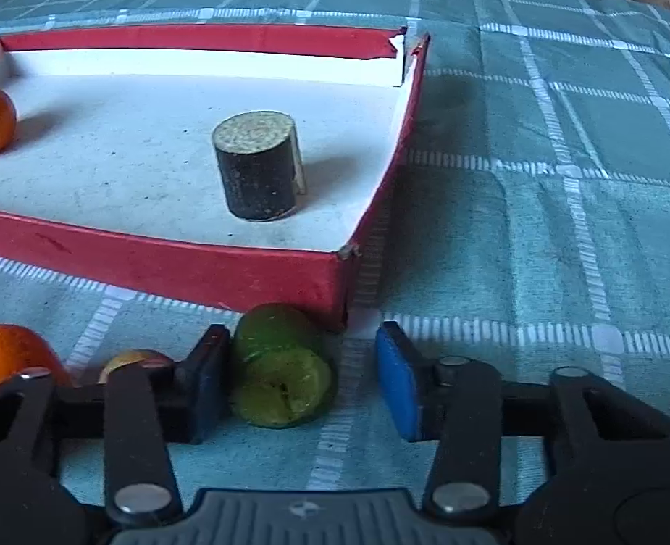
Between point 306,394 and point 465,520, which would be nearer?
point 465,520

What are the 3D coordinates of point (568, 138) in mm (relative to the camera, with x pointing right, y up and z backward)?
(130, 70, -273)

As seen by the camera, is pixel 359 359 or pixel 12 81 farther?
pixel 12 81

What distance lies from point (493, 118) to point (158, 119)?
0.627ft

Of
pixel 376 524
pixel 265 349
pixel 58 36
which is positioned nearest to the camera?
pixel 376 524

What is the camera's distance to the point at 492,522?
2.29 inches

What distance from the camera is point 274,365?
144 millimetres

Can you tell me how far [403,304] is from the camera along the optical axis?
7.52 inches

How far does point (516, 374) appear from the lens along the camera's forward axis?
16.8 cm

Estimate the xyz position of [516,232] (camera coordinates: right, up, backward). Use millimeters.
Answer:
(76, 16, -219)

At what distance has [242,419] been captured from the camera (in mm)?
158

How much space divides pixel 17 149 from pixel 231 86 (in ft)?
0.45

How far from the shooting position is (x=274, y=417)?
14.8 centimetres

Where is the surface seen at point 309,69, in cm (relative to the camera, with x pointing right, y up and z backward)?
(-1.5, 12.1, -30.9)

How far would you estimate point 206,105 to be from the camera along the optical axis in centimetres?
29.5

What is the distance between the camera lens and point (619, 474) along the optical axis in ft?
0.20

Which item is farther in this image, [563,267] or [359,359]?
[563,267]

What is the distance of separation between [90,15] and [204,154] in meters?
0.32

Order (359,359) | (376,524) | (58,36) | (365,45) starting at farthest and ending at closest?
(58,36), (365,45), (359,359), (376,524)

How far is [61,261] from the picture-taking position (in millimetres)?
191

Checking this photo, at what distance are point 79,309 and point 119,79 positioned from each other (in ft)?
0.67

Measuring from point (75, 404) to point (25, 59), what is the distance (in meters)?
0.37

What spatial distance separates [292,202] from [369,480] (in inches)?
4.83
